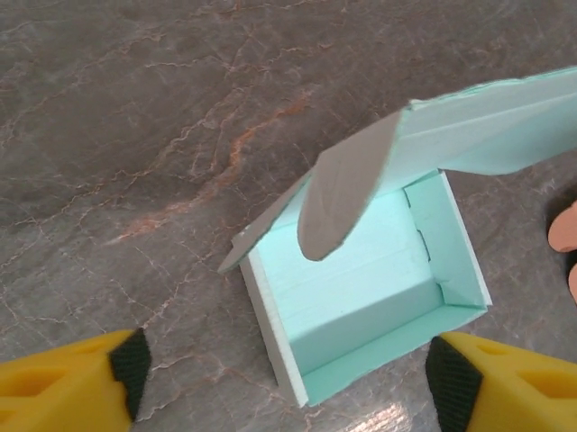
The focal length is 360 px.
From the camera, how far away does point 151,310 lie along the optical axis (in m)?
0.211

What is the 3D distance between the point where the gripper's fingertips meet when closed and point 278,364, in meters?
0.124

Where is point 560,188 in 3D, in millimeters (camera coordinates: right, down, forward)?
(279, -29, 355)

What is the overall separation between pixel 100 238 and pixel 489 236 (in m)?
0.308

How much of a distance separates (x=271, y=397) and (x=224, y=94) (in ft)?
0.680

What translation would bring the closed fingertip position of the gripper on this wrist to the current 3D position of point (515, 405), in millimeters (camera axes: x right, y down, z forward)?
(38, -2, -33)

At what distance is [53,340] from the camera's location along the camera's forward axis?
192 millimetres

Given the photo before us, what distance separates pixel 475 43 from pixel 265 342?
1.150ft

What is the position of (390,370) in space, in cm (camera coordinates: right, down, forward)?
(7.7, 11.1, 25.5)

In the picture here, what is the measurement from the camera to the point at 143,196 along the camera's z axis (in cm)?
22.1

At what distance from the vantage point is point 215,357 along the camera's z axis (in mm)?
218

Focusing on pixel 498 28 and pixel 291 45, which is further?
pixel 498 28

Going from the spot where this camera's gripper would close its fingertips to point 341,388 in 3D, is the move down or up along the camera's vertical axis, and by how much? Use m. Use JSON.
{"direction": "down", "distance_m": 0.066}

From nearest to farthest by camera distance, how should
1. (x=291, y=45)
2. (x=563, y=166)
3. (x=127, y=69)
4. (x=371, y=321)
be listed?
1. (x=127, y=69)
2. (x=371, y=321)
3. (x=291, y=45)
4. (x=563, y=166)

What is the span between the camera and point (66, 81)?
218 mm

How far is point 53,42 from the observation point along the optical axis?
22.0 centimetres

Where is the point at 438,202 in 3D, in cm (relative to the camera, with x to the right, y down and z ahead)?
(11.2, -1.1, 25.7)

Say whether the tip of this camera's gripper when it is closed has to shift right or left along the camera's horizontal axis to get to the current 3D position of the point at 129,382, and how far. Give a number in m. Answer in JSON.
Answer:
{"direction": "left", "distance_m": 0.038}

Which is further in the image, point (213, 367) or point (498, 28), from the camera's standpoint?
point (498, 28)

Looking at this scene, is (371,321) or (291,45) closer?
(371,321)

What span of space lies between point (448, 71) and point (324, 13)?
0.431 ft

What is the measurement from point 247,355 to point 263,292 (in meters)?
0.058

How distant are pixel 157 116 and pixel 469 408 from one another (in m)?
0.228

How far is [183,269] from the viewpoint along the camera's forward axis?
0.221 m

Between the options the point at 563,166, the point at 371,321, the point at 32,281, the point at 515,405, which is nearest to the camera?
the point at 515,405

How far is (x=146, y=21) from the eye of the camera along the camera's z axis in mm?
243

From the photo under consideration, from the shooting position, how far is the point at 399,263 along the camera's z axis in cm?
27.1
